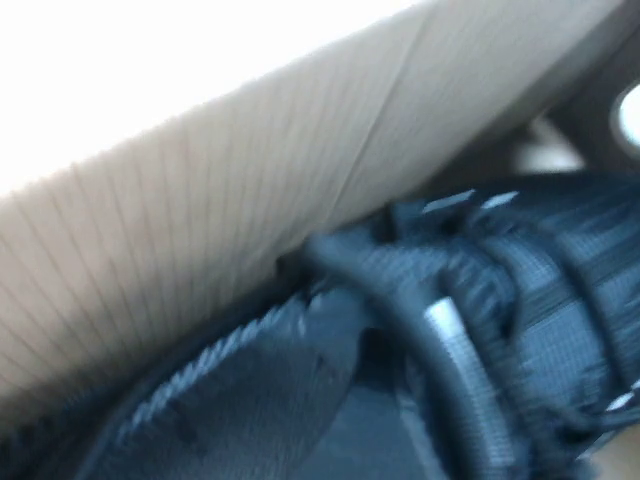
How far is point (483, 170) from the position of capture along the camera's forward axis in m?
0.221

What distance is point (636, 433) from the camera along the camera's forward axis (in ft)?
0.745

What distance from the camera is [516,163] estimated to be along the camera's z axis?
229mm

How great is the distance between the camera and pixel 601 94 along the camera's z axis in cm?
20.2
